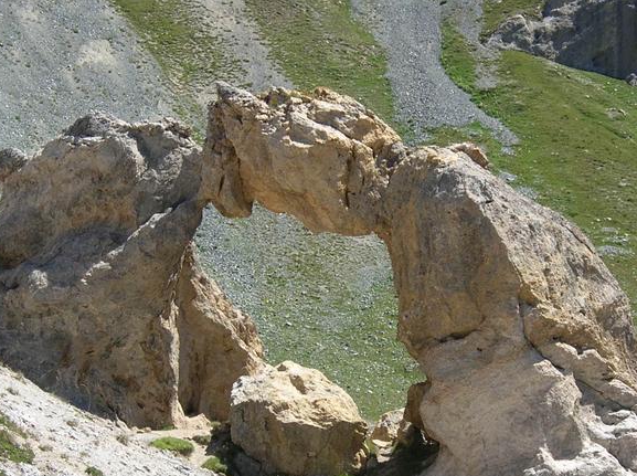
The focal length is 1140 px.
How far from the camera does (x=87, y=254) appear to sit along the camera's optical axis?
115 ft

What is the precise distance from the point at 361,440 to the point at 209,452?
180 inches

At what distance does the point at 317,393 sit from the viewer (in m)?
34.2

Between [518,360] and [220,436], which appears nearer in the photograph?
[518,360]

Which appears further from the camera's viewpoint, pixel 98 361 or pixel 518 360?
pixel 98 361

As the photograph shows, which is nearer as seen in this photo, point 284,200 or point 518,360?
point 518,360

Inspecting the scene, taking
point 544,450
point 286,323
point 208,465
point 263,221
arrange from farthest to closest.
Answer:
point 263,221
point 286,323
point 208,465
point 544,450

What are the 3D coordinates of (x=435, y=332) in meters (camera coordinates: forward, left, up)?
(29.78, -3.08, -2.50)

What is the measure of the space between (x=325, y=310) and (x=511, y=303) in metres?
39.1

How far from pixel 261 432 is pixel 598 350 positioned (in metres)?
10.0

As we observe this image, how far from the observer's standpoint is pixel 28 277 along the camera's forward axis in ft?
113

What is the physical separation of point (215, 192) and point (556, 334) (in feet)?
38.5

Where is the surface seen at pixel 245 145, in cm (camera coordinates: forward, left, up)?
(3417, 217, 276)

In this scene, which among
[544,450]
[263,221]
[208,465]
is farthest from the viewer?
[263,221]

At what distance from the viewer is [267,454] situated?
3287 cm

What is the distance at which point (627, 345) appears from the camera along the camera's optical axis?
1246 inches

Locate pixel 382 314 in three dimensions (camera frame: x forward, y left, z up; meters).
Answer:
(67.92, -3.83, -4.56)

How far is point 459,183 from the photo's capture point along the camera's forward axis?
97.0ft

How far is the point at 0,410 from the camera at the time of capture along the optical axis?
76.4 ft

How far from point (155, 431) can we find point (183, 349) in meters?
4.05

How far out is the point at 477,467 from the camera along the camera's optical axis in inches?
1101

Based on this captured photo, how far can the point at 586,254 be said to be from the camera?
31.9 m

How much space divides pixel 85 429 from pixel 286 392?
8.48 metres
